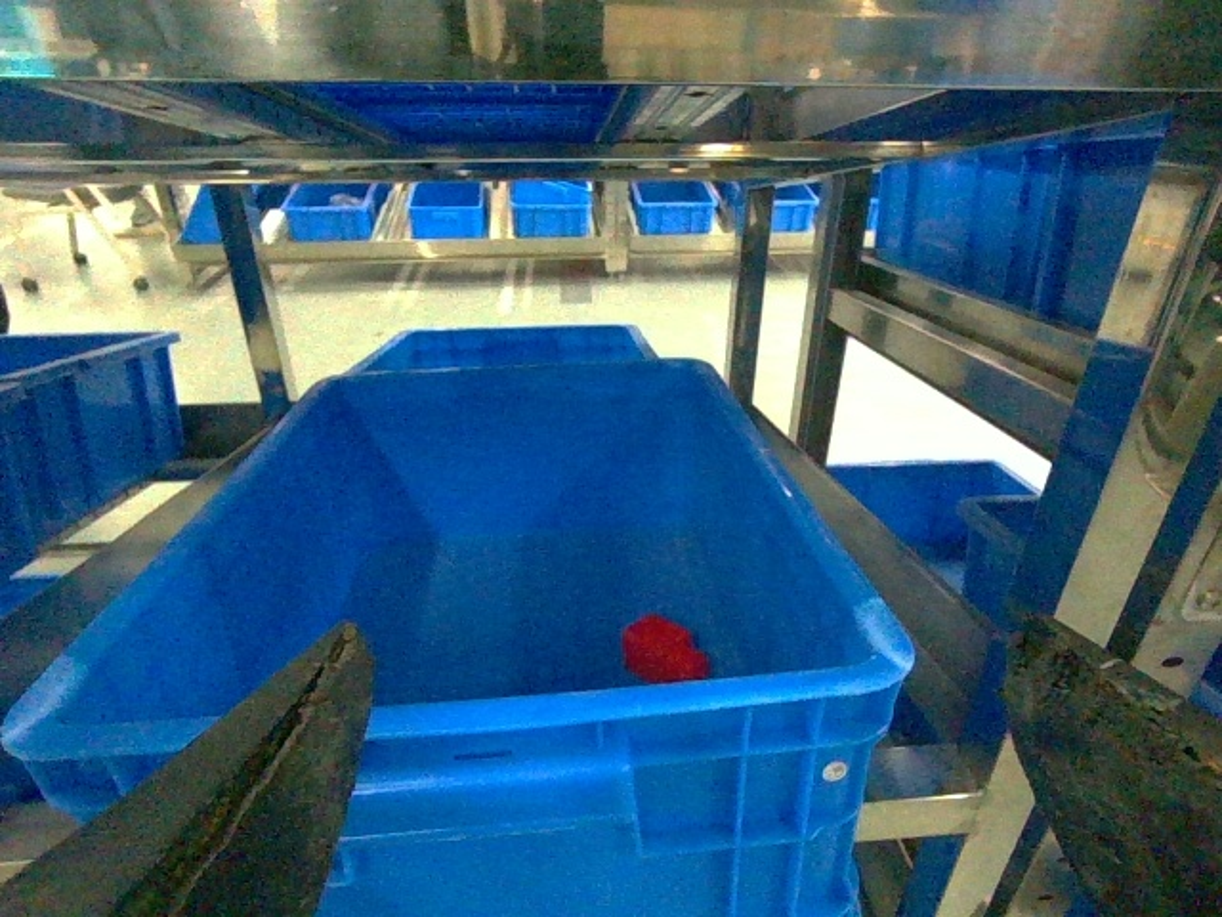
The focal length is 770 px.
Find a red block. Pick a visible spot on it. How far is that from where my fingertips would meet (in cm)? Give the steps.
Where the fingertips would meet: pixel (690, 651), depth ≈ 10.1 cm
Red block: pixel (663, 648), depth ≈ 51.4 cm
Forward = object depth - fingertip depth = 51.4 - 10.1 = 41.3 cm
Right of the fingertips ≈ 1.9 cm
Down from the fingertips ≈ 9.2 cm
Total distance = √(forward² + right² + down²) = √(41.3² + 1.9² + 9.2²) = 42.4 cm
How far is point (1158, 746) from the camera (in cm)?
7.7
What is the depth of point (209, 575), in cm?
39.2
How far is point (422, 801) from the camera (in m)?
0.26
